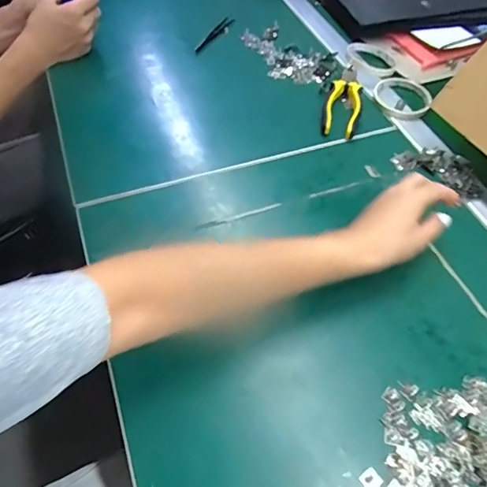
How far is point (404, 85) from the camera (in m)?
0.659
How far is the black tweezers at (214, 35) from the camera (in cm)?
74.2
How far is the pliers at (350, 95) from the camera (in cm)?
64.6
